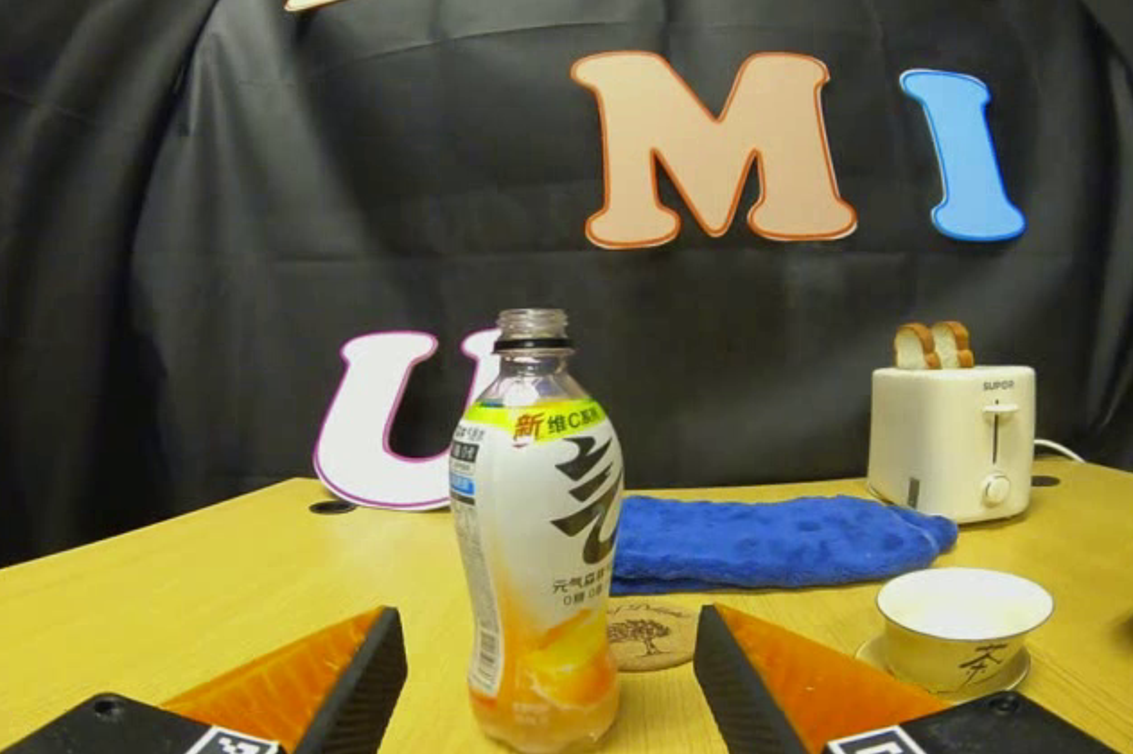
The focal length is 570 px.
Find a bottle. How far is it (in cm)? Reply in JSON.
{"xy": [534, 444], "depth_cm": 16.2}
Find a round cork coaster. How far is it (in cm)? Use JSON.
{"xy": [647, 623], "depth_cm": 29.5}
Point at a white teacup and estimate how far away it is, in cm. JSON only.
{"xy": [957, 654], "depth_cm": 15.6}
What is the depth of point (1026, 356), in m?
0.621
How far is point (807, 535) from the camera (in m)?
0.373
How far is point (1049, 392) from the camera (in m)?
0.612
